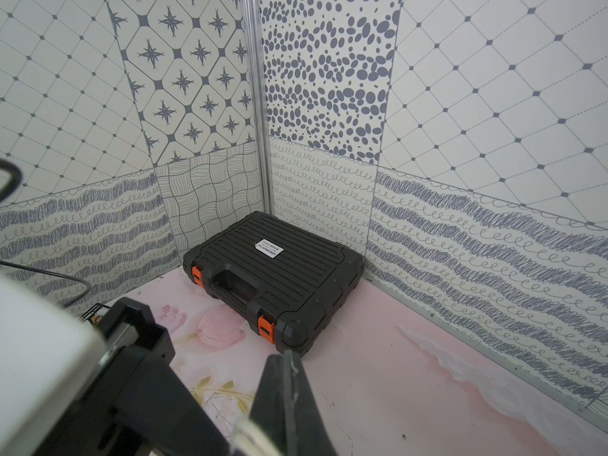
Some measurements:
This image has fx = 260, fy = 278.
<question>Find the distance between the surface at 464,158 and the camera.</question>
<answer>44.3 cm</answer>
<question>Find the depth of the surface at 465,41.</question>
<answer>38.6 cm</answer>
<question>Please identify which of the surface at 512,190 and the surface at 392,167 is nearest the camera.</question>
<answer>the surface at 512,190</answer>
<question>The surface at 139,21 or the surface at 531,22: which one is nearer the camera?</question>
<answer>the surface at 531,22</answer>
